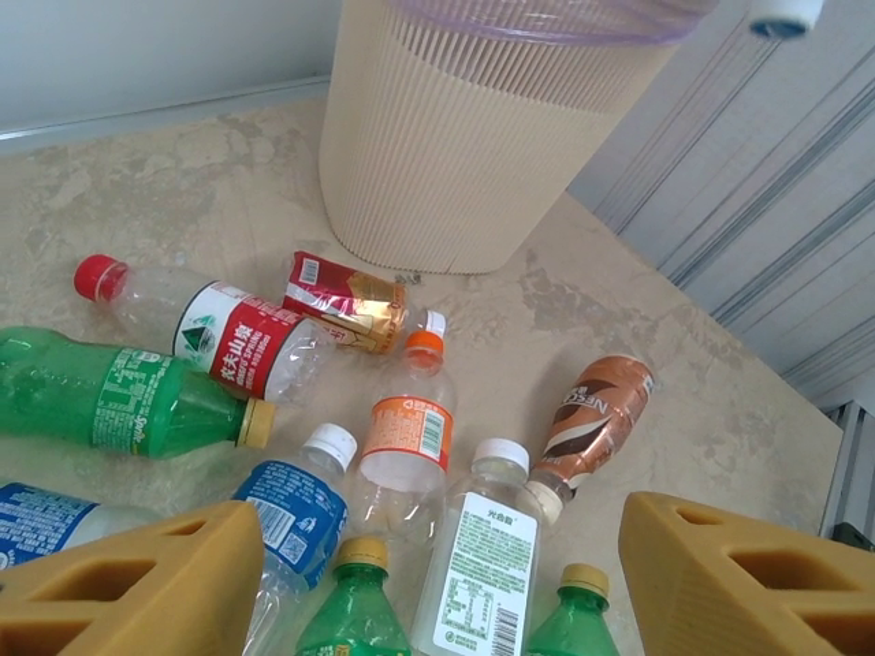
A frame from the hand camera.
Input: Keeping the gripper fixed, does the green bottle located at (138, 402) need to slide rightward to come in line with it? Answer yes or no.
Output: yes
Input: To be placed on the white-labelled bottle located at (479, 588), does the green bottle located at (138, 402) have to go down or up in the frame?
Output: down
Input: In this wrist camera shot, should the white-labelled bottle located at (479, 588) be moved to the right or to the left to line up with the gripper?
Output: left
Input: So if the arm pushes the gripper 7 cm forward, do the fingertips end up past the green bottle located at (138, 402) or not? Answer yes or no.
Output: no
